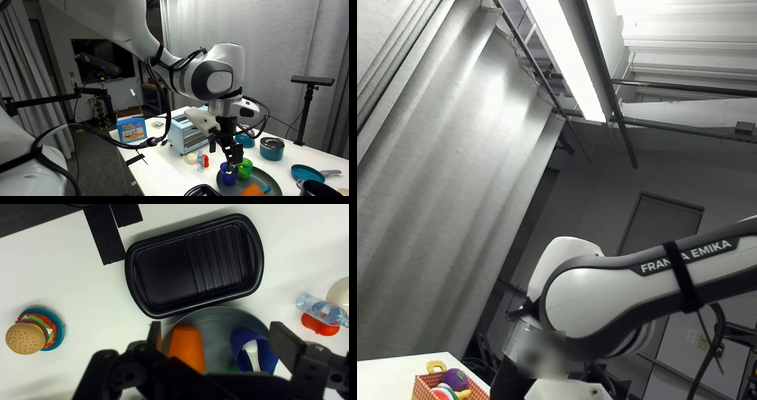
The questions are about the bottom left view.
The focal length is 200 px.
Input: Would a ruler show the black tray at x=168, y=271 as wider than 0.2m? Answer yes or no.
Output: No
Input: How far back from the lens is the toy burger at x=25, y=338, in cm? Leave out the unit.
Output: 37.1
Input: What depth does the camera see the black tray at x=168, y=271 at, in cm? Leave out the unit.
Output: 39.3
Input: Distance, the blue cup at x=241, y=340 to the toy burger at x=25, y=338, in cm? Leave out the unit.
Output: 39.9
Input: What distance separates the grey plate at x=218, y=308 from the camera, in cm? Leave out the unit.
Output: 39.2
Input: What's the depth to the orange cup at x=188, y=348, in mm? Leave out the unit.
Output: 373
